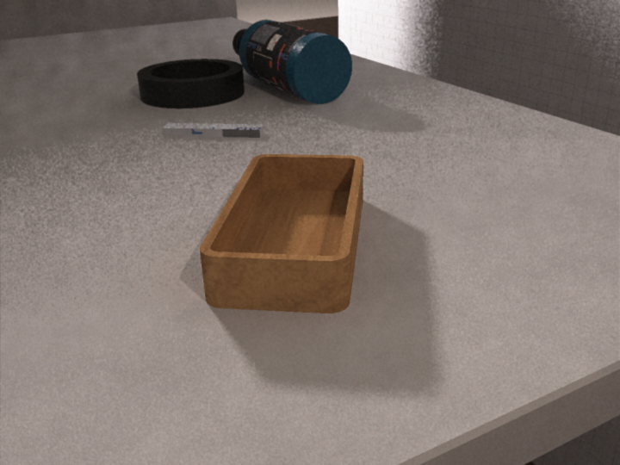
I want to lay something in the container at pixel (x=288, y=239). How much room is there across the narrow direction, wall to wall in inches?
2.2
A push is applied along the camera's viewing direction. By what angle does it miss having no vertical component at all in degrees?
27
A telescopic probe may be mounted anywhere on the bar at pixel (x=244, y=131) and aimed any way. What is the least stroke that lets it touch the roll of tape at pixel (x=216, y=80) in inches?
2.5
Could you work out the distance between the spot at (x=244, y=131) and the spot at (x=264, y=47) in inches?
5.4
